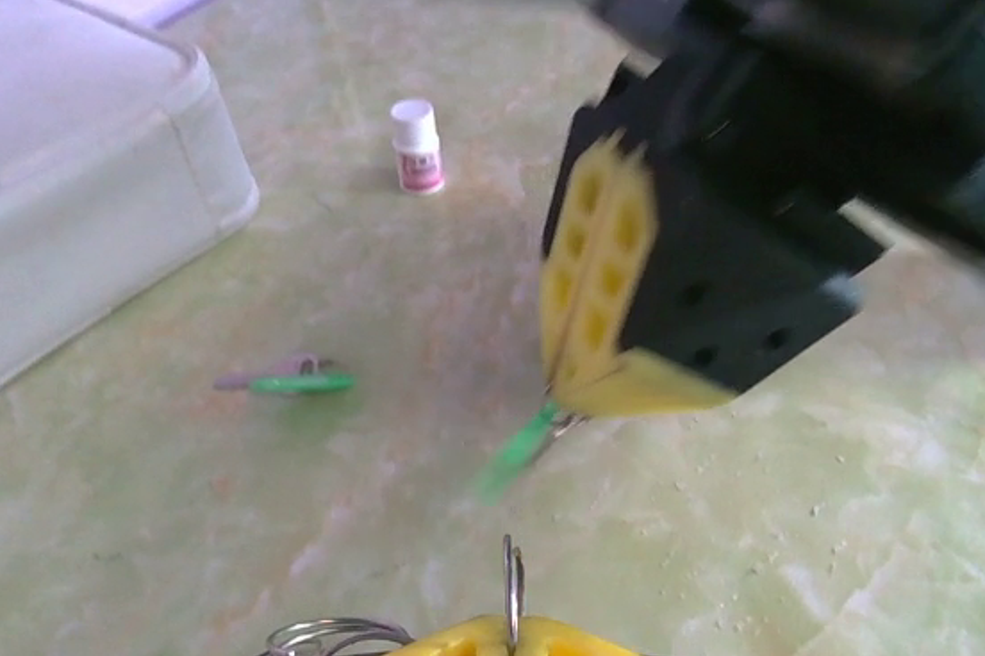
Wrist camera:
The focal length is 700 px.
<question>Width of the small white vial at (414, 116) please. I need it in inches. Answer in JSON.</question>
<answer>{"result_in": 1.1}</answer>
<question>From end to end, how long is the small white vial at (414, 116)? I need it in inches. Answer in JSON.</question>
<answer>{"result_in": 2.2}</answer>
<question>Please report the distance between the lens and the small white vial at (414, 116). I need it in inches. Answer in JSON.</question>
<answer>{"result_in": 16.1}</answer>
